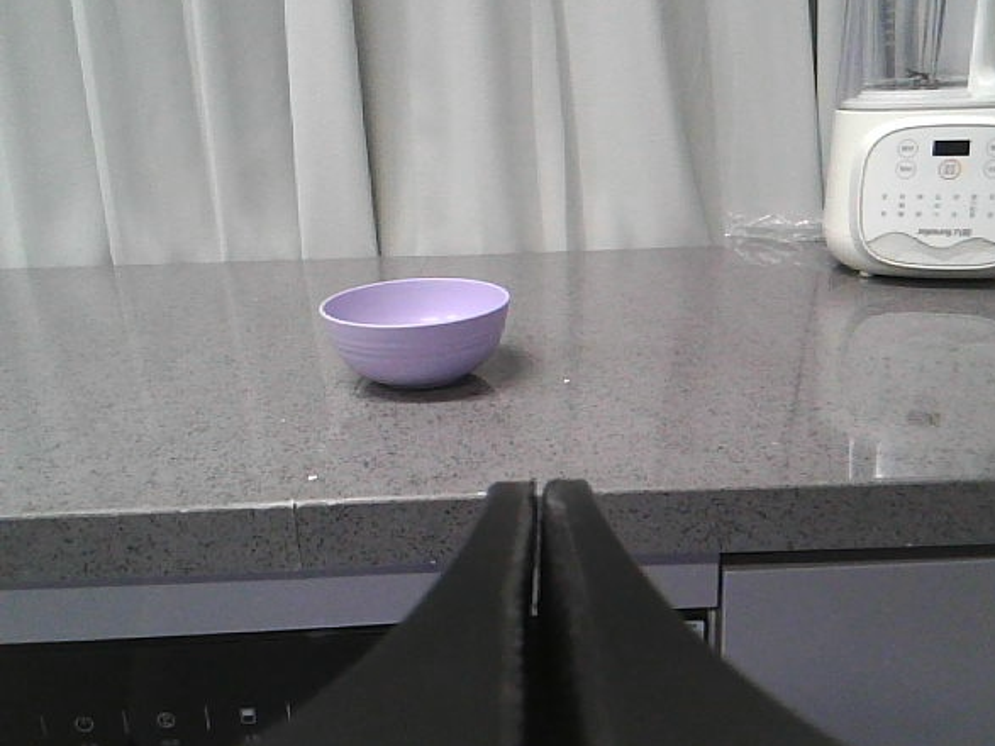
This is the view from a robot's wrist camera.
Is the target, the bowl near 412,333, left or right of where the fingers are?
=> left
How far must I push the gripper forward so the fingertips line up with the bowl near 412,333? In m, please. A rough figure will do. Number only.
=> 0.39
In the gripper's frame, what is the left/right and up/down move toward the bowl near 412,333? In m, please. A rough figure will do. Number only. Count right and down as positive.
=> -0.08, 0.12
